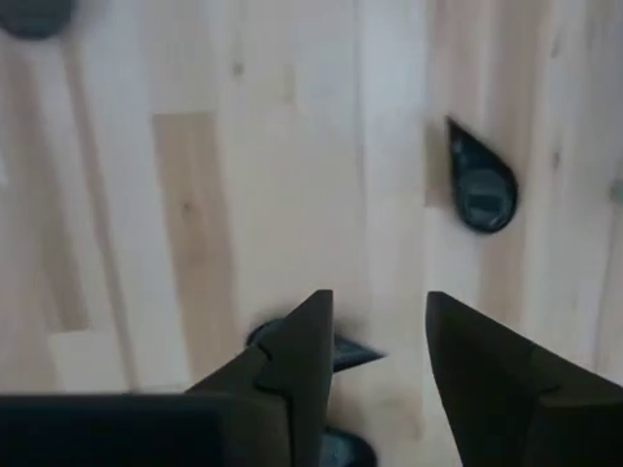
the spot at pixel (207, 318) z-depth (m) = 0.303
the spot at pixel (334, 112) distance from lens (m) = 0.276
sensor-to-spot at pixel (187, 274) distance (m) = 0.294
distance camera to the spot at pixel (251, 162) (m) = 0.280
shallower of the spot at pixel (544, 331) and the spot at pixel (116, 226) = spot at pixel (116, 226)
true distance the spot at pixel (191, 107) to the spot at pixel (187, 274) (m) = 0.110
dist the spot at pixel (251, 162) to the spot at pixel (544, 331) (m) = 0.269
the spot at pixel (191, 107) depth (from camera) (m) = 0.268
